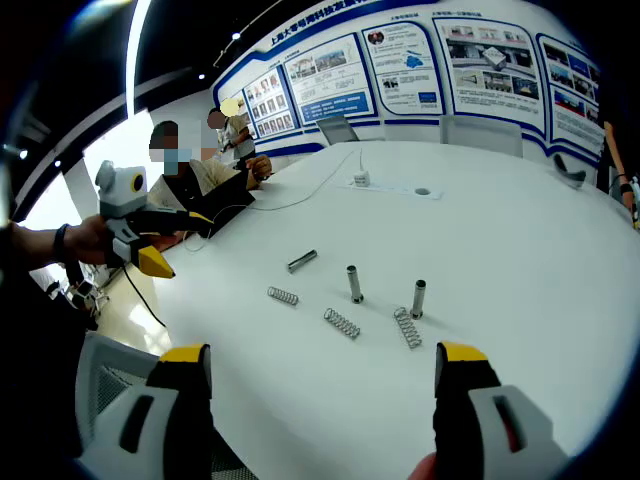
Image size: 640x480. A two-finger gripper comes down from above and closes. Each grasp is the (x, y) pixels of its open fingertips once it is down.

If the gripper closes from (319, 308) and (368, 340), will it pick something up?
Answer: Yes

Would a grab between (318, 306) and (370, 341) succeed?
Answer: Yes

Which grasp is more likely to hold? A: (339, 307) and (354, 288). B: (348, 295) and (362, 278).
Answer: B

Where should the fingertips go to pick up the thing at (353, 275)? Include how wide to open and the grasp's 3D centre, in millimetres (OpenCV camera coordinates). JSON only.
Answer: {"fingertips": [[342, 288], [368, 283]], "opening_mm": 33, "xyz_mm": [39, 47, 257]}

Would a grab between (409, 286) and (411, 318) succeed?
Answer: Yes

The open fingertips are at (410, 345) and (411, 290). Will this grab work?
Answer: Yes

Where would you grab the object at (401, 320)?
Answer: [[397, 297], [437, 311]]

